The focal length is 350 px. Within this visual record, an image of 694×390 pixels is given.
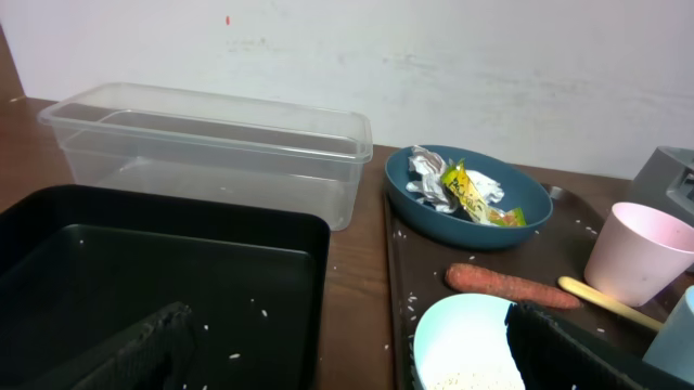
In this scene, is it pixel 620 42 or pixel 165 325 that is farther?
pixel 620 42

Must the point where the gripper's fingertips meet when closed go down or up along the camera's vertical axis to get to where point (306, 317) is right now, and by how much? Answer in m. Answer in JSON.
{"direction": "down", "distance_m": 0.067}

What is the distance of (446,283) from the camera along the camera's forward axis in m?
0.34

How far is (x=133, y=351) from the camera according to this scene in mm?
70

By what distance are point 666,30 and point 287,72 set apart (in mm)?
568

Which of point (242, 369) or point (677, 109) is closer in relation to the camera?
point (242, 369)

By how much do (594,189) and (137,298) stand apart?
654 mm

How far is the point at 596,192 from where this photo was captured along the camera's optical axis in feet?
1.87

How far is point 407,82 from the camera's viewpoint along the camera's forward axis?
0.56m

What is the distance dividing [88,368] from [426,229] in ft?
1.15

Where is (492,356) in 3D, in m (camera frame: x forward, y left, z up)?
(0.275, -0.113, -0.127)

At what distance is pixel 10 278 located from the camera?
281mm

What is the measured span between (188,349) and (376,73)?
1.737ft

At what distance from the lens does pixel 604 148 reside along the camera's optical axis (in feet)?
2.00

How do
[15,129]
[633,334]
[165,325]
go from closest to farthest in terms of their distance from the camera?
[165,325]
[633,334]
[15,129]

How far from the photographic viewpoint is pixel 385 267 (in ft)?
1.17

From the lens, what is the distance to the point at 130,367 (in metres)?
0.07

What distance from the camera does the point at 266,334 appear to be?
27.0cm

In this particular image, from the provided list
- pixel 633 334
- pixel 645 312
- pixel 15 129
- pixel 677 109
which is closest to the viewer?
pixel 633 334

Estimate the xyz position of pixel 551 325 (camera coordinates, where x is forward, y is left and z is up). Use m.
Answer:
(0.078, -0.045, -0.029)

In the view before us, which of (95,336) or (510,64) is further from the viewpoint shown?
(510,64)

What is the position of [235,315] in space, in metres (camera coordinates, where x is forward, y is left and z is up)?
(0.281, 0.091, -0.096)

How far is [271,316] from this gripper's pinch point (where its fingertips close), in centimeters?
20.9

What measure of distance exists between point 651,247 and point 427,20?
0.40 metres

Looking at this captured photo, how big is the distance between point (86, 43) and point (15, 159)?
0.23 metres

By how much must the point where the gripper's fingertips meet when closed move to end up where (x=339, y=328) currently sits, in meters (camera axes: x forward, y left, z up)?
(0.192, 0.007, -0.076)

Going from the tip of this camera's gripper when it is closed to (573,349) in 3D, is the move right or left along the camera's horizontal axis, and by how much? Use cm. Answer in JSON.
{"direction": "right", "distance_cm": 4.6}
